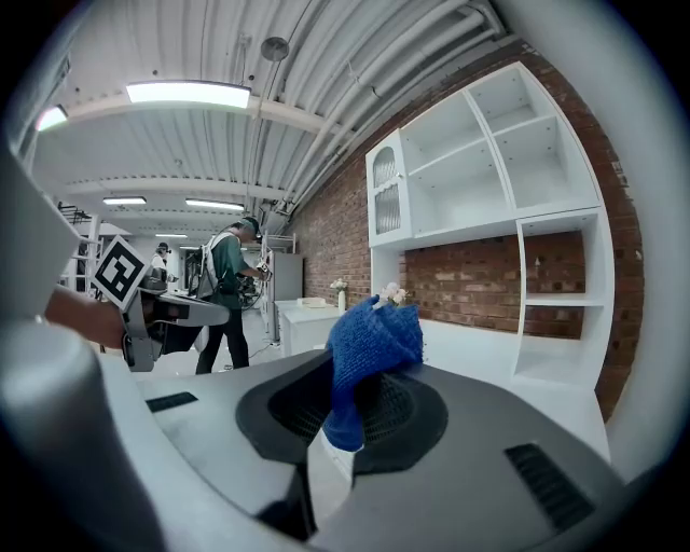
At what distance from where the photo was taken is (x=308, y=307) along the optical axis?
1811 millimetres

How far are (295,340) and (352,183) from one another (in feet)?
5.56

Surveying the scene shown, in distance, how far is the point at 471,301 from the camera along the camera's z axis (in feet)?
2.39

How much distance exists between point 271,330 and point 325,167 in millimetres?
2637

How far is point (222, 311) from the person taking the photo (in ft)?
0.68

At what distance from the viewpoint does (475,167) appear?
1.823ft

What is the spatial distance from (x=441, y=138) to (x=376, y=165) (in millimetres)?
421

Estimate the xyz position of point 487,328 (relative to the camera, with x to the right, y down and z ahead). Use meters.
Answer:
(0.703, 0.286, 0.643)

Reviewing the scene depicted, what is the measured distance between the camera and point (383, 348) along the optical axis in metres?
0.07

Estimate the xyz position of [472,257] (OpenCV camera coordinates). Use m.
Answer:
(0.655, -0.074, 0.727)

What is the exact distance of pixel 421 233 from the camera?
732 millimetres

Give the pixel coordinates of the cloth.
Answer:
(373, 340)

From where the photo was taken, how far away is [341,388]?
8.3 cm

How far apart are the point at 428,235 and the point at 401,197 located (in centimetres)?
24.0

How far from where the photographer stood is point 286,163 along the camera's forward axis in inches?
90.61

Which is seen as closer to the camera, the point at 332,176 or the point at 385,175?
the point at 385,175

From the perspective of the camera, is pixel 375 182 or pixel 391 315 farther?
pixel 375 182

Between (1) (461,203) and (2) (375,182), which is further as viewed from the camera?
(2) (375,182)
